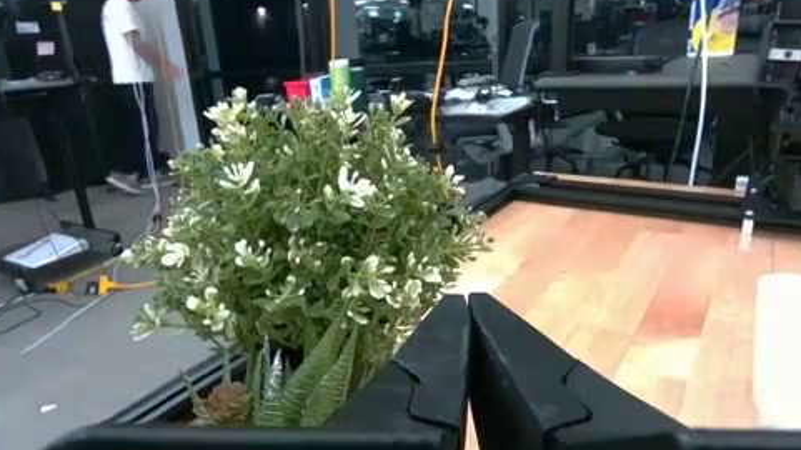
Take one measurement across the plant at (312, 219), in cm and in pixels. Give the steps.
True size ≈ 15.0 cm
Edge pixels: (209, 339), (405, 112)
Size in pixels = √((405 − 209)² + (339 − 112)²) = 300 px
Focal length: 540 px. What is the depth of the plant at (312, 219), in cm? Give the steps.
Distance = focal length × true size ÷ size in pixels = 540 × 15.0 ÷ 300 = 27.0 cm
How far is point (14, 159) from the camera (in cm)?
347.3
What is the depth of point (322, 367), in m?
0.233
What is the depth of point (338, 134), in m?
0.283
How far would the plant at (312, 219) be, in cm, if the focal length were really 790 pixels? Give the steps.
Distance = focal length × true size ÷ size in pixels = 790 × 15.0 ÷ 300 = 39.5 cm
